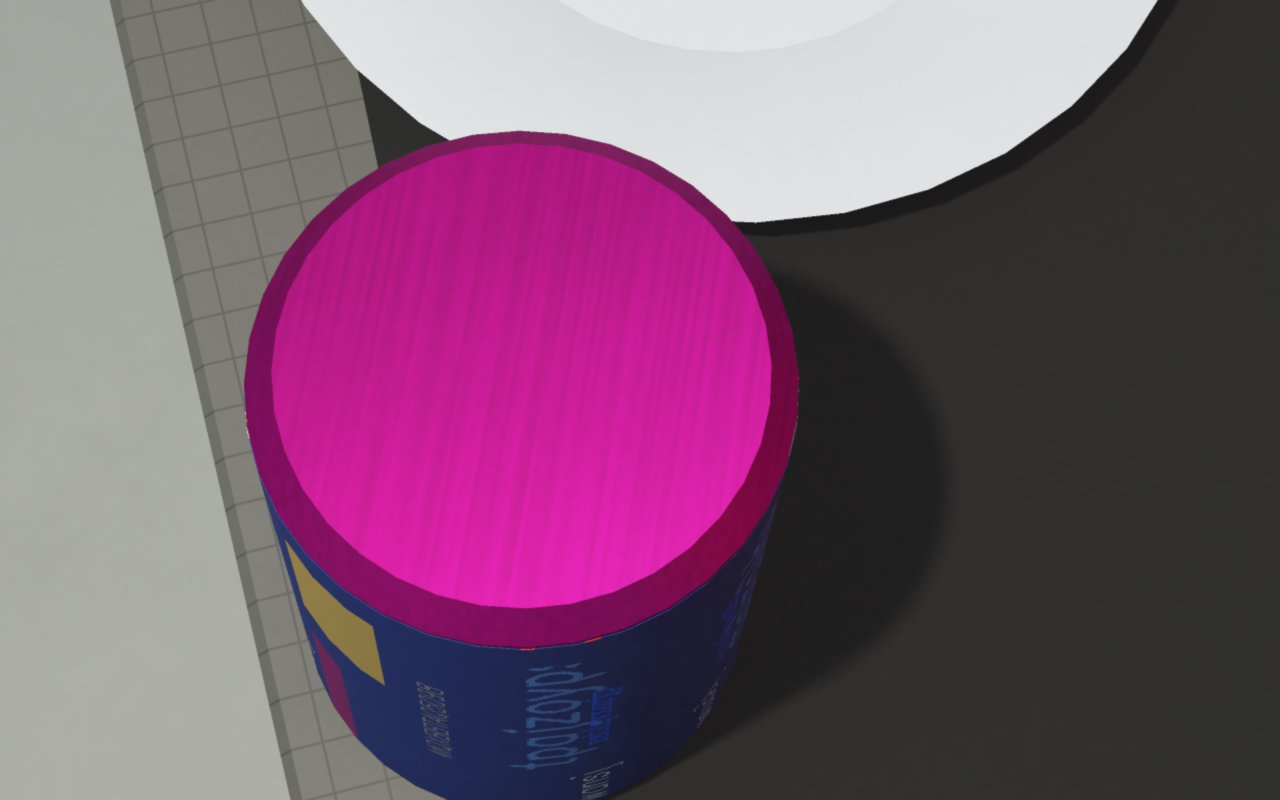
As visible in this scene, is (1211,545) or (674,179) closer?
(674,179)

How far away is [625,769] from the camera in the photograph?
1.361 feet

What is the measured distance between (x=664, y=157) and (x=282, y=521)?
0.481 feet

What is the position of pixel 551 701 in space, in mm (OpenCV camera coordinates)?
(-12, 42, 359)

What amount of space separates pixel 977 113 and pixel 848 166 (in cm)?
2.6

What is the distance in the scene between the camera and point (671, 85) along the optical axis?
471mm

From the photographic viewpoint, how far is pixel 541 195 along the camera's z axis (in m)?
0.351

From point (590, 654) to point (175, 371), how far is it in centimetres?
85.5

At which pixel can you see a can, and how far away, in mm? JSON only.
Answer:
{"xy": [522, 458], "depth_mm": 337}

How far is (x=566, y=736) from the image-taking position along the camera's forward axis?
0.379 metres

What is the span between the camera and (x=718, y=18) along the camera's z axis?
48.2 cm

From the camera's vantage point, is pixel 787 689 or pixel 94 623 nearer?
pixel 787 689

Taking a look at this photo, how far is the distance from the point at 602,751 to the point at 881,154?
0.422 ft

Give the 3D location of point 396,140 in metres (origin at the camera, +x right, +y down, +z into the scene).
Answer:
(-0.045, -0.048, 0.475)

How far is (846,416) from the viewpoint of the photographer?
45.9 centimetres

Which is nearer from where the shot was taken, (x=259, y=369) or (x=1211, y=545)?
(x=259, y=369)

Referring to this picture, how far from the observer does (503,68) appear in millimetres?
468

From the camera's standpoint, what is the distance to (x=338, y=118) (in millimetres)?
476
